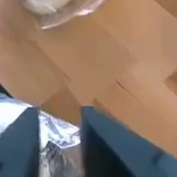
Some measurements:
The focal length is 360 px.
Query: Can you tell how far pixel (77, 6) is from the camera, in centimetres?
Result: Roughly 27.1 centimetres from the viewpoint.
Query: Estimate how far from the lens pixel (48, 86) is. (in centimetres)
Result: Maybe 26.4 centimetres.
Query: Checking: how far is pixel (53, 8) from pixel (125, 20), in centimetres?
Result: Somewhere around 5.5 centimetres.
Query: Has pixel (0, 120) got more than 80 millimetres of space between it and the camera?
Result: Yes
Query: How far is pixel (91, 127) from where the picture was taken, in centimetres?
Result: I'd say 9.1 centimetres.
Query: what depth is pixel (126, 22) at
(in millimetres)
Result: I'd estimate 276 millimetres.
